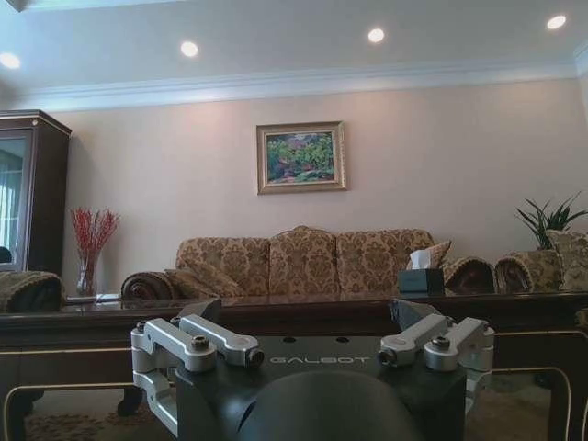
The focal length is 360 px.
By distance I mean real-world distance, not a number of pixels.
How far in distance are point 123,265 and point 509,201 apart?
337.8 cm

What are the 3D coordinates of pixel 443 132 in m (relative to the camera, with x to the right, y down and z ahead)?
(1.372, -0.808, 3.181)

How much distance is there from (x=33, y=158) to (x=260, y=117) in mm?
1909

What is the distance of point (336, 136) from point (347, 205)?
0.63 metres

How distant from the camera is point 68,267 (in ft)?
10.32

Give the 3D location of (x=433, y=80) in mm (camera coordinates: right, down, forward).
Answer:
(1320, -1313, 3270)

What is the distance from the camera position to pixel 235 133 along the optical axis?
3278 millimetres

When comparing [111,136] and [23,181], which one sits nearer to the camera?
[23,181]

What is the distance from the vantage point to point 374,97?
327.3 cm

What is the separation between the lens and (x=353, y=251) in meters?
2.73

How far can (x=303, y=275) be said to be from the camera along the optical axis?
270.5 centimetres

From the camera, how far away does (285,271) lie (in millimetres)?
2730

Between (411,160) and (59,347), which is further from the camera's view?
(411,160)

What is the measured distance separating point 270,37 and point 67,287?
106.01 inches

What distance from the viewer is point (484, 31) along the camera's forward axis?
2.87 metres

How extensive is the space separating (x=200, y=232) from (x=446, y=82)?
2.61m

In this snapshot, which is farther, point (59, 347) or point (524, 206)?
point (524, 206)

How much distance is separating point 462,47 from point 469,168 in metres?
1.04

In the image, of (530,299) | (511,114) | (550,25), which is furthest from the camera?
(511,114)

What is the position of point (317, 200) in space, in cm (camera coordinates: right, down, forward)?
(24.4, -19.6, 313.8)

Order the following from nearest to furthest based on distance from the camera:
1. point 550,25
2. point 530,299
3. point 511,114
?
point 530,299, point 550,25, point 511,114

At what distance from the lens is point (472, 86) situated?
127.76 inches

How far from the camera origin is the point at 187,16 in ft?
8.47
